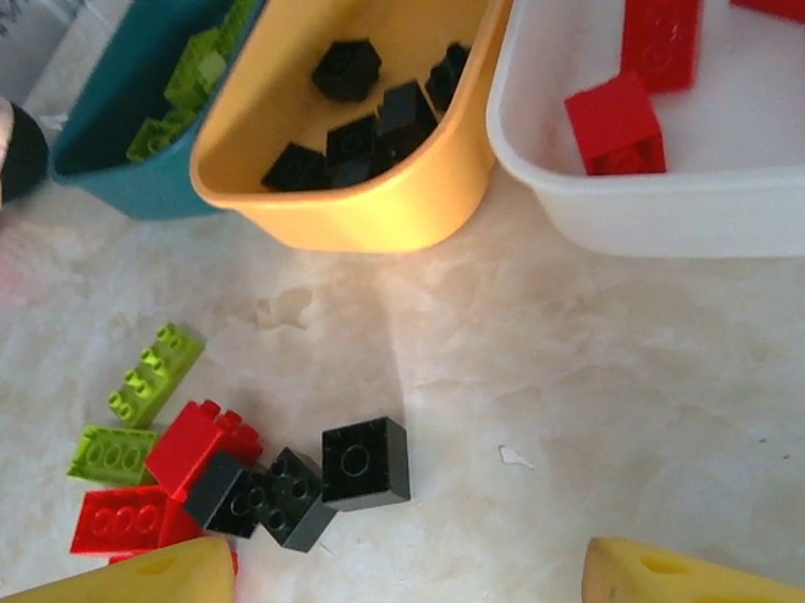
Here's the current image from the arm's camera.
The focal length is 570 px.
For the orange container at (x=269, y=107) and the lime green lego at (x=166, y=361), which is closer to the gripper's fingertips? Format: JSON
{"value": "lime green lego"}
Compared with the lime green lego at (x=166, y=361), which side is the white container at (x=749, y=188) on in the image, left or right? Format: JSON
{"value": "right"}
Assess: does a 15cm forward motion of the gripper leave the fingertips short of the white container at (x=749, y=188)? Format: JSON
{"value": false}
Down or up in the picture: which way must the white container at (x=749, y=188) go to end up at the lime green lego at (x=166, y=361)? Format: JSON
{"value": "down"}
